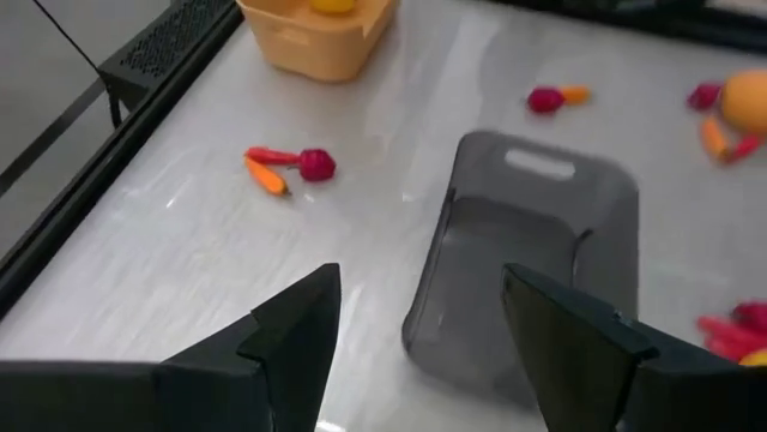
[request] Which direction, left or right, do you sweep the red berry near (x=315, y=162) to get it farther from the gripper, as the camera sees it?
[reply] Left
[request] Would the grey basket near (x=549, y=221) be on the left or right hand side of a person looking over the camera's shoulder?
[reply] Right
